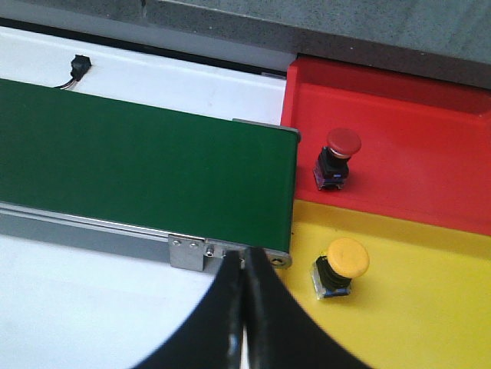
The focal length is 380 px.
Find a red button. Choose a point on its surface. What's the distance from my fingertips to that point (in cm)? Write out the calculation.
Where the fingertips would meet: at (252, 279), depth ≈ 11.7 cm
Red button: at (343, 140), depth ≈ 41.2 cm
Ahead = object depth - fingertip depth = 41.2 - 11.7 = 29.5 cm
Right of the fingertips ≈ 10.6 cm
Down from the fingertips ≈ -7.0 cm
Distance = sqrt(ahead^2 + right^2 + down^2) = sqrt(29.5^2 + 10.6^2 + (-7.0)^2) = 32.1 cm
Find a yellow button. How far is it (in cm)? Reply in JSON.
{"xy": [348, 259], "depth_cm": 33.3}
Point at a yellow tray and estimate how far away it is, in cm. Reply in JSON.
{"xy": [416, 311], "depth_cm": 38.7}
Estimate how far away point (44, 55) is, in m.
0.554
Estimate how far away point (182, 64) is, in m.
0.576
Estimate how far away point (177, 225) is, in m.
0.342
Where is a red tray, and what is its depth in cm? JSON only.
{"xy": [420, 168], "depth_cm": 50.0}
